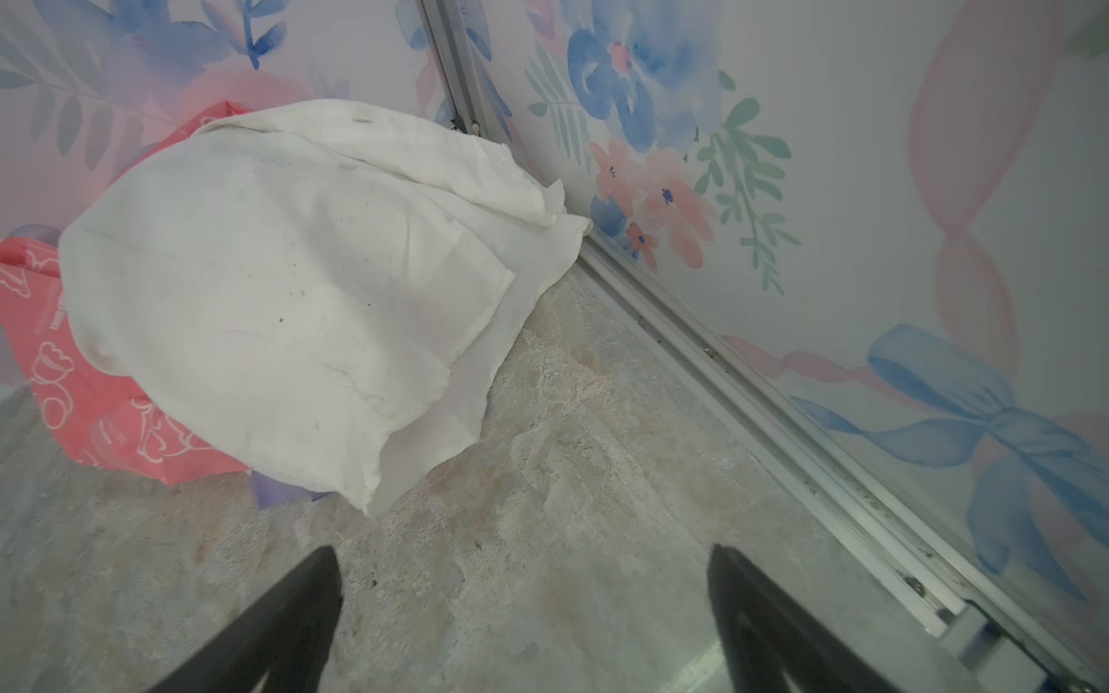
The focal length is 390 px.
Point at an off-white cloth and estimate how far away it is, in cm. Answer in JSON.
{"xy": [294, 275], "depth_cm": 20.8}
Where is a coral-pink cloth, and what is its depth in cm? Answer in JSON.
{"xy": [101, 417], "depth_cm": 29.1}
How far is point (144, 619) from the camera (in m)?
0.294
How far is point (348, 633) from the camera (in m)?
0.268
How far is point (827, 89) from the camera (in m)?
0.182
